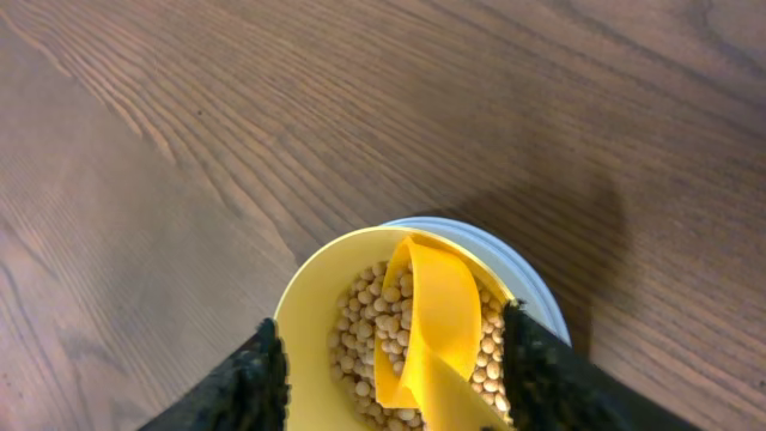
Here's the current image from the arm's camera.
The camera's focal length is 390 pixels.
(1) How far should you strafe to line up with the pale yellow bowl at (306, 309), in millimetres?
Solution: 35 to the left
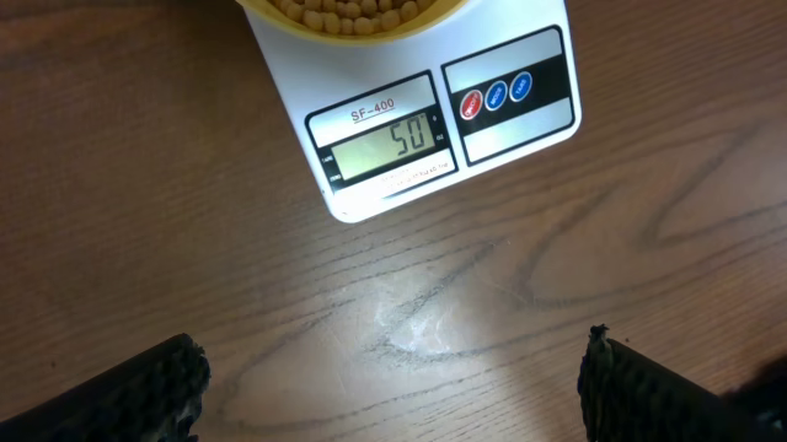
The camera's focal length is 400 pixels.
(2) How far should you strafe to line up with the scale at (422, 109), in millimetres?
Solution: 14 to the right
